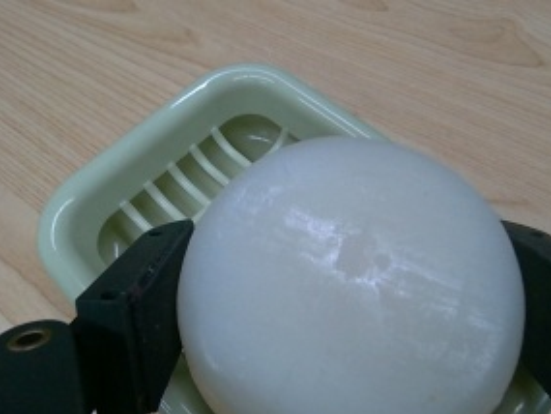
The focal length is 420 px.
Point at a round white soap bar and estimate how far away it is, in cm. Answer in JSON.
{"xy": [352, 295], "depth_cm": 6.8}
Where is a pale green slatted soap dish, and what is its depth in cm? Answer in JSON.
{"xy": [246, 111], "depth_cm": 12.9}
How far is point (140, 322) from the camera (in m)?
0.067
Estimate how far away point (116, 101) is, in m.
0.167
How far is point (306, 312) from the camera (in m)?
0.068
